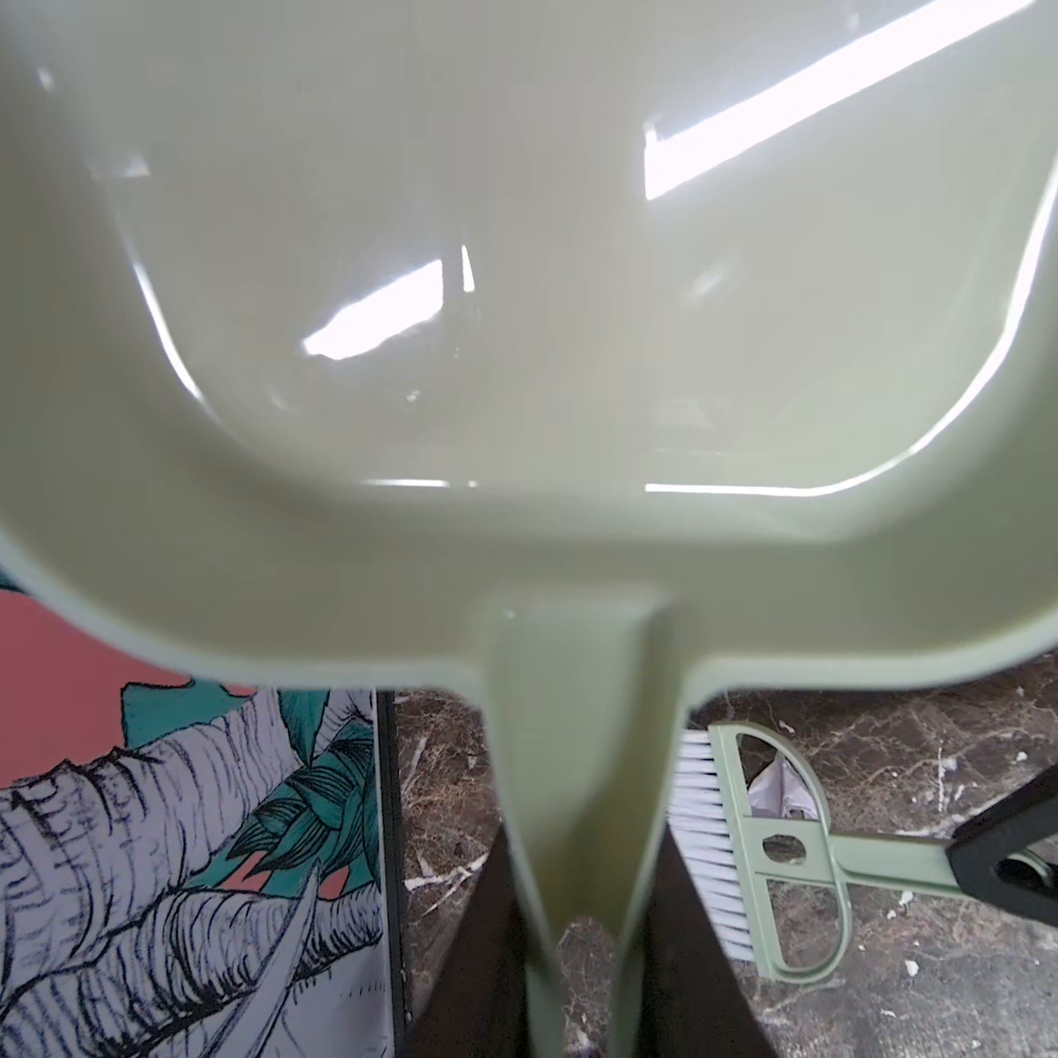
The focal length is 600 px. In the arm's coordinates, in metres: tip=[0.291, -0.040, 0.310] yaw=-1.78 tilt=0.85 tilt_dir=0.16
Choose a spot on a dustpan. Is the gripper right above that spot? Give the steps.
Dustpan: at (697, 346)
Going straight down, the gripper lands at: (766, 751)
Gap right in the image ≈ 0.030 m, after correcting for the viewing angle (in raw pixels, the point is left of the landing spot)
Gap up in the image ≈ 0.056 m
Image right, in the arm's axes = (cos(yaw), sin(yaw)) = (cos(-1.78), sin(-1.78)) = (-0.208, -0.978)
Image up, in the arm's axes = (-sin(yaw), cos(yaw)) = (0.978, -0.208)
Move = gap right × image right + gap up × image up = 0.030 × (-0.208, -0.978) + 0.056 × (0.978, -0.208) = (0.049, -0.041) m
New position = tip + move = (0.291, -0.040) + (0.049, -0.041) = (0.340, -0.081) m
Length of the move = √(0.049² + (-0.041)²) = 0.064 m
Lined up (within 0.02 m)? 0.064 ≥ 0.02, so no
